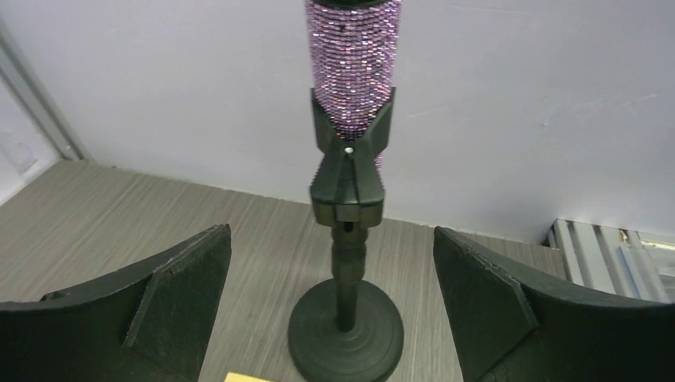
What depth would a depth sensor at the camera report for pixel (x=487, y=56) (cm)? Say it as you would aloud.
Answer:
thirty-one centimetres
Give me the depth of pixel (x=262, y=227). Measure in cm. Say it as you would aloud.
Answer:
forty-two centimetres
Which has more distance from the camera: pixel (x=226, y=243) or pixel (x=255, y=126)?
Answer:
pixel (x=255, y=126)
From this vantage point, how far off is pixel (x=173, y=177) (cm)? Say it as you would aloud.
Answer:
fifty-two centimetres
What is the distance between the camera and pixel (x=73, y=174) (cm)? Say it as you would aloud.
Answer:
forty-eight centimetres
Length of the straight line joining pixel (x=255, y=126) and pixel (x=258, y=282) (cm)? Say it as you would aloud.
Answer:
nineteen centimetres
How much distance separates the camera from pixel (x=258, y=282) (cm)? Say it as you would aloud.
Answer:
thirty-six centimetres
